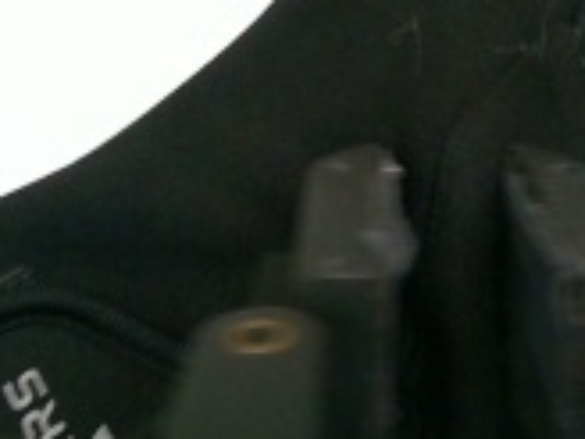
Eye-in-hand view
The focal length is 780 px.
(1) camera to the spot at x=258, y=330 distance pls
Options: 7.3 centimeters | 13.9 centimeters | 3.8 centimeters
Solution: 7.3 centimeters
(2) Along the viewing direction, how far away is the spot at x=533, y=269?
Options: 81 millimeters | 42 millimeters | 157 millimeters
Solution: 81 millimeters
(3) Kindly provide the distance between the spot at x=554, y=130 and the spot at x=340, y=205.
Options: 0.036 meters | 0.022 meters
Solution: 0.036 meters
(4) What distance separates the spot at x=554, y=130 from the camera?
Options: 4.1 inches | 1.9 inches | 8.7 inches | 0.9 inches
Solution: 4.1 inches
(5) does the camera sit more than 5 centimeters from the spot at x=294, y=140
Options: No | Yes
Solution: Yes
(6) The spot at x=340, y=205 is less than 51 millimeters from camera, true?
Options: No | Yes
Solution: No
